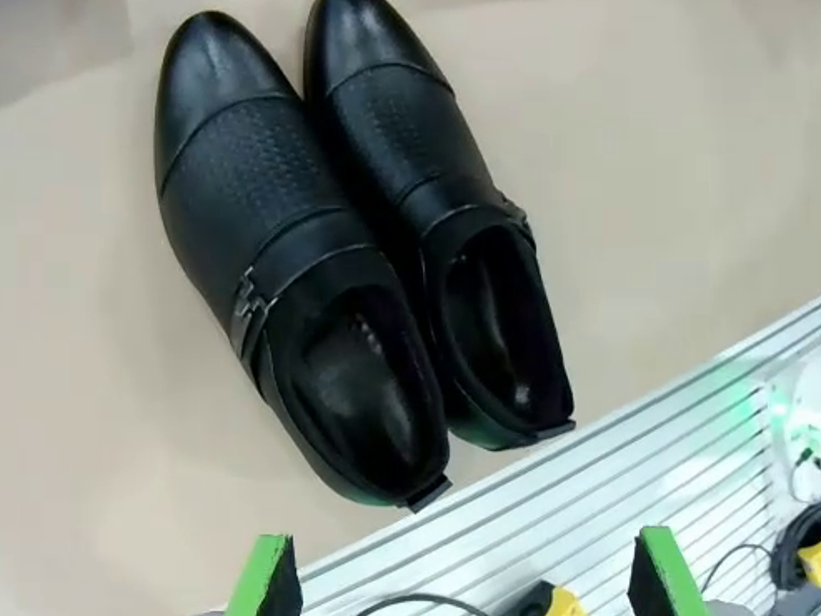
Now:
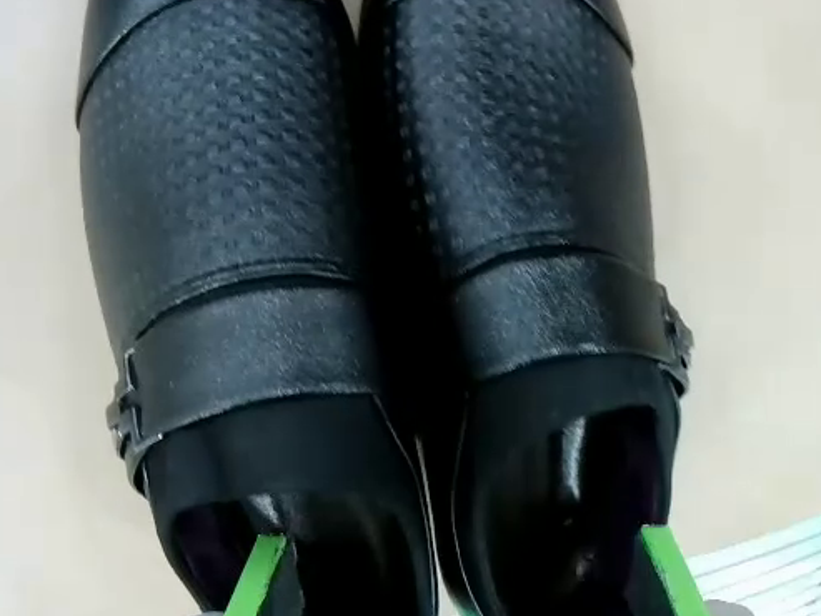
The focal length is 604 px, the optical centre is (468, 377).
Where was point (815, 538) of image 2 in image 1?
[739, 428]
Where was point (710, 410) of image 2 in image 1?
[577, 294]
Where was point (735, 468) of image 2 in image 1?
[614, 334]
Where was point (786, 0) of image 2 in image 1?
[538, 30]
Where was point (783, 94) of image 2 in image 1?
[552, 86]
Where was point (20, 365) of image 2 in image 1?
[127, 361]
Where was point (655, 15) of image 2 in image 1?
[460, 66]
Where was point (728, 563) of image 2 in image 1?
[672, 466]
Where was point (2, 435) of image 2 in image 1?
[114, 420]
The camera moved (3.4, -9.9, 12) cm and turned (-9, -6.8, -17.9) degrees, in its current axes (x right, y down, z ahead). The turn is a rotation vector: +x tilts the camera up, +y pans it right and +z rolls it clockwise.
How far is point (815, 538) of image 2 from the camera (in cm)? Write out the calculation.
Match in image 1: (739, 428)
Lens distortion: too large to triangulate
Depth ~ 55.7 cm
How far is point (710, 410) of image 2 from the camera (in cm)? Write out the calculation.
Match in image 1: (577, 294)
Lens distortion: too large to triangulate
Depth ~ 26.2 cm
